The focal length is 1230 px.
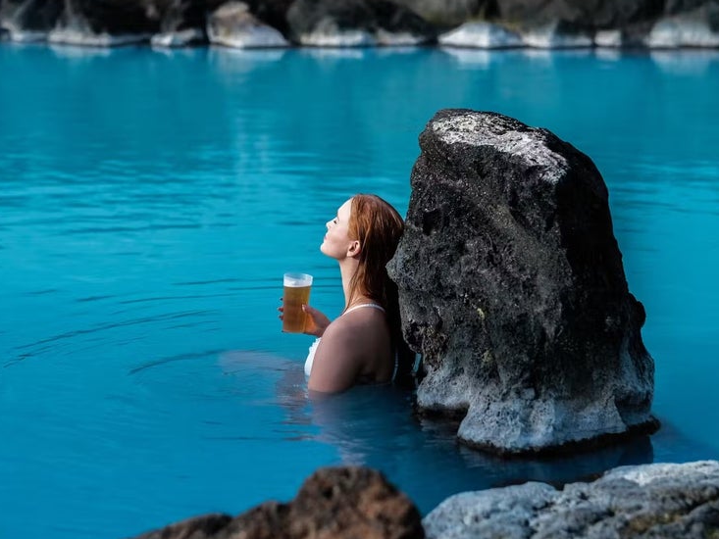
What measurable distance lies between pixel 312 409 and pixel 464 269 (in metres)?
0.95

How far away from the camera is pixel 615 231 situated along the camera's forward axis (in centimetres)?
887

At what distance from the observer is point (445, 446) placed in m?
4.58

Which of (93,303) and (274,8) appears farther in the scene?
(274,8)

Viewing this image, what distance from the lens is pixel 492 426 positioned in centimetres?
441

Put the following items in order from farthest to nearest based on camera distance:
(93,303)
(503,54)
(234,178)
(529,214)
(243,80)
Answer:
(503,54), (243,80), (234,178), (93,303), (529,214)

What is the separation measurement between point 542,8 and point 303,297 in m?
21.7

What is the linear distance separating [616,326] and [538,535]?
1.26 meters

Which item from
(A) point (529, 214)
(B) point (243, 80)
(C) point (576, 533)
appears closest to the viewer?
(C) point (576, 533)

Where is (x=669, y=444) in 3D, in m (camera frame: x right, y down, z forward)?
(1.19, 0.67, 4.73)

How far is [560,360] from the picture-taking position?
426 cm

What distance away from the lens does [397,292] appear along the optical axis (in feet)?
16.2

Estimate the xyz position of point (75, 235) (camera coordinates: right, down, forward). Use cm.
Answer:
(-196, -23, 844)

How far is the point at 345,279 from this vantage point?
4.96m

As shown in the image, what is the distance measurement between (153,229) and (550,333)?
500 cm

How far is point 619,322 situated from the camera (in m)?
4.30

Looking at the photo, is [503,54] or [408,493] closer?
[408,493]

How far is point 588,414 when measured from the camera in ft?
14.4

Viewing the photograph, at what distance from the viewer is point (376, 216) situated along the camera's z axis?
4.88 metres

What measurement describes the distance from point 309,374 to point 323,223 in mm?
4117

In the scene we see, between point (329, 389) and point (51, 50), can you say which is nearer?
point (329, 389)

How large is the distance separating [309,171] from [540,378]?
23.0 feet

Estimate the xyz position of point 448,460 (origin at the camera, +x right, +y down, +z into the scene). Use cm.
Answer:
(32, 69, 447)
